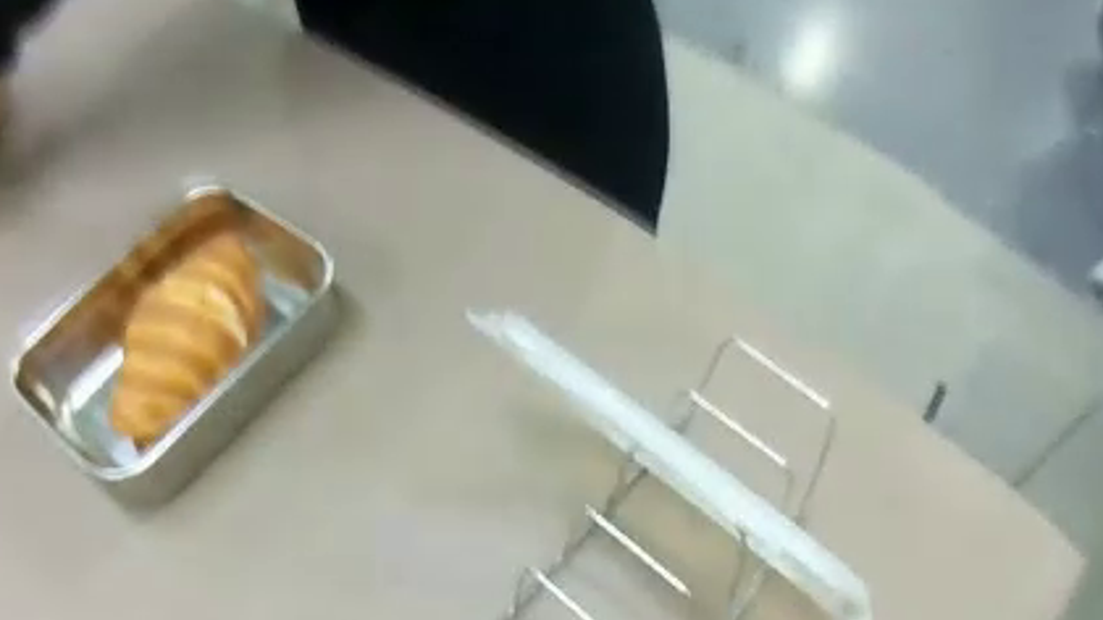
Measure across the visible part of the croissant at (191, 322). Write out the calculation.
Physical span ≈ 12.6 cm
Opposite edges: (110, 404), (253, 261)
Span in pixels = √((253 − 110)² + (404 − 261)²) = 202 px
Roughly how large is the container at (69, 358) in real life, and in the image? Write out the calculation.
Physical span ≈ 19.6 cm
Opposite edges: (66, 451), (290, 226)
Span in pixels = √((290 − 66)² + (451 − 226)²) = 317 px
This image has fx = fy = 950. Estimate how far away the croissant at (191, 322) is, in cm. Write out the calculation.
Depth = focal length × physical span / span in pixels = 950 × 12.6 / 202 = 59.3 cm
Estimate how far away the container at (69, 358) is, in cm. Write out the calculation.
Depth = focal length × physical span / span in pixels = 950 × 19.6 / 317 = 58.7 cm
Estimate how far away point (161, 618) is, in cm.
51.1
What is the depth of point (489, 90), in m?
0.777
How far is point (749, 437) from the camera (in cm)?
51.4
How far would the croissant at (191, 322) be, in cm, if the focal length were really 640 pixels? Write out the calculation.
Depth = focal length × physical span / span in pixels = 640 × 12.6 / 202 = 39.9 cm
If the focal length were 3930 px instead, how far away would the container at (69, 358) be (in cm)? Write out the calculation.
Depth = focal length × physical span / span in pixels = 3930 × 19.6 / 317 = 243.0 cm
